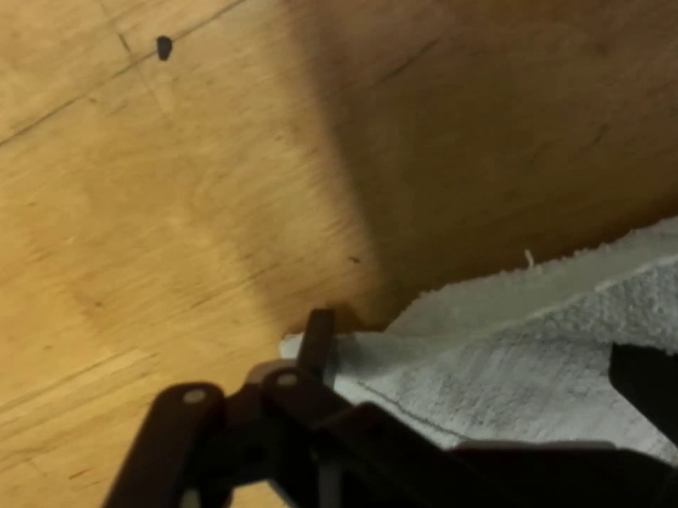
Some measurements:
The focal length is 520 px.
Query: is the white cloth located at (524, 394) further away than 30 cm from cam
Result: no
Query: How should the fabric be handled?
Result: Pinch an edge and lift gently.
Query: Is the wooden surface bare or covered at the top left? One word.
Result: Bare
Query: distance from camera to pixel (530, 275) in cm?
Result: roughly 14.2 cm
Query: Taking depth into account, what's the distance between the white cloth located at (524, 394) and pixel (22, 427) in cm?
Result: roughly 18.8 cm
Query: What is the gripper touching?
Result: It is gripping the edge of a pale cloth.
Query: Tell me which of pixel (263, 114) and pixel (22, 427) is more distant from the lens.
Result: pixel (22, 427)
